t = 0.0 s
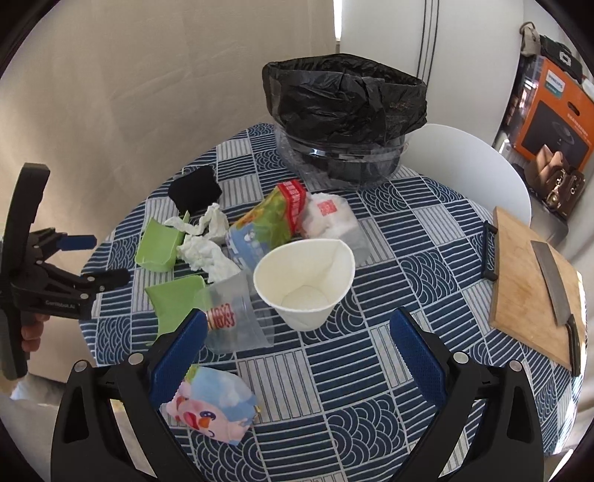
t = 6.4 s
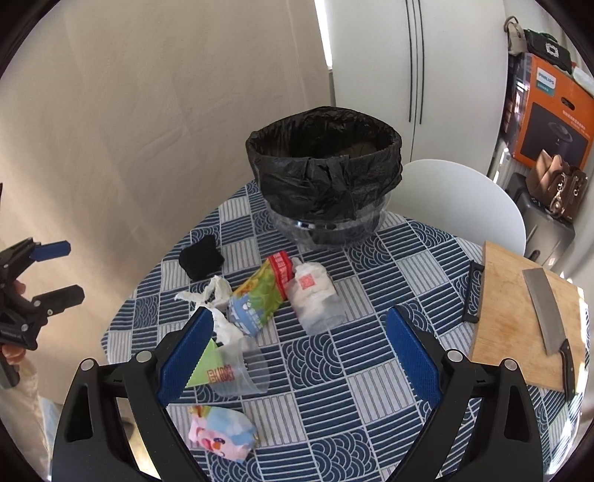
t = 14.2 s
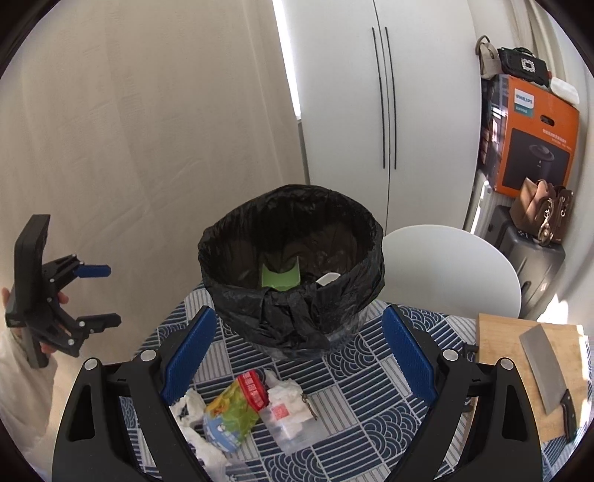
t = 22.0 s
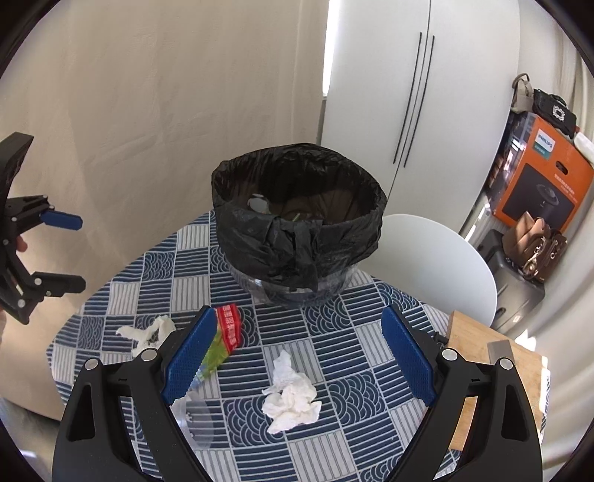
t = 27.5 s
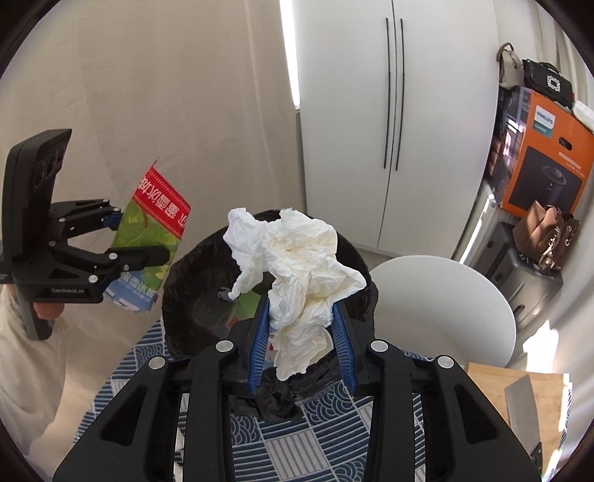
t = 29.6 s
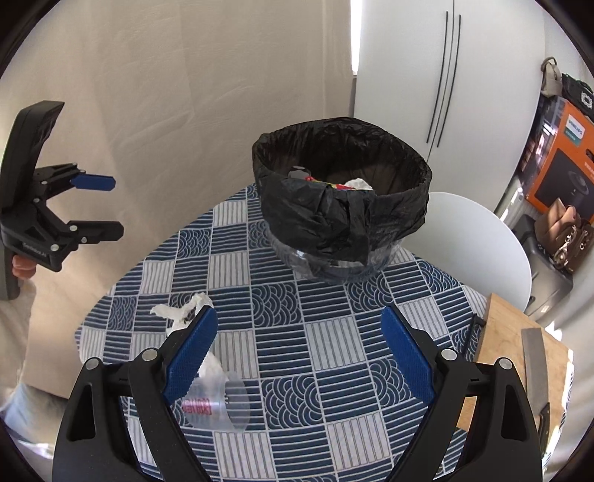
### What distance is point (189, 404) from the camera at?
18.2 cm

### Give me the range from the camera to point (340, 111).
108.4 cm

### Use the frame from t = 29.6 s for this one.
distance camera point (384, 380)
25.5 cm

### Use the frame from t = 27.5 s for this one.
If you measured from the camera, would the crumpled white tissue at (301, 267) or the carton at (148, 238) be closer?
the crumpled white tissue

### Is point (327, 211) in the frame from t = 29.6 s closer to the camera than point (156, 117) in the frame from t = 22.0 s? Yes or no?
yes

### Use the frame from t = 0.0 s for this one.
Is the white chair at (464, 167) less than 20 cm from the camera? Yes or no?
no

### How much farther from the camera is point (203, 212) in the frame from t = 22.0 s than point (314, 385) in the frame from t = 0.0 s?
58.2 cm

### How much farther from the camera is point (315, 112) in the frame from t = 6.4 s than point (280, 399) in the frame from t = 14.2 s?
16.5 cm

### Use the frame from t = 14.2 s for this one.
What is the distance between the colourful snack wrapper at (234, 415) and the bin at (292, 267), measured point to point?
29.2 cm

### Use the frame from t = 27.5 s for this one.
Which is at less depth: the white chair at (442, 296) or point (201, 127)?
the white chair at (442, 296)

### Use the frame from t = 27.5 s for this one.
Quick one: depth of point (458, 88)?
61.9 cm

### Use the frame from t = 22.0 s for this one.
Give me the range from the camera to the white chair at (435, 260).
46.6 cm

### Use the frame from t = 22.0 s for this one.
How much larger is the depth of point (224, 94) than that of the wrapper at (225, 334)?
31.7 cm

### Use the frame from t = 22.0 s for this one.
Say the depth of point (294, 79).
82.3 cm

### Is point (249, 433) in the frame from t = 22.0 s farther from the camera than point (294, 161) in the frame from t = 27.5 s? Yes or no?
no

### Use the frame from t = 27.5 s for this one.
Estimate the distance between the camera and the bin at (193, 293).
28.7 cm

